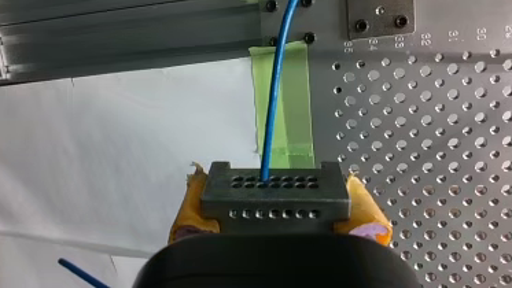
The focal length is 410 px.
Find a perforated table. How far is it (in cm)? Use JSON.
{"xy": [470, 165], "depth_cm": 33.8}
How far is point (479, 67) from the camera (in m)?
0.32
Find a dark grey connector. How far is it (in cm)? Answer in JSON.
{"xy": [275, 188], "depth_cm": 12.0}
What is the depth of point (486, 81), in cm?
32.3
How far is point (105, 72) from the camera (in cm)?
40.7
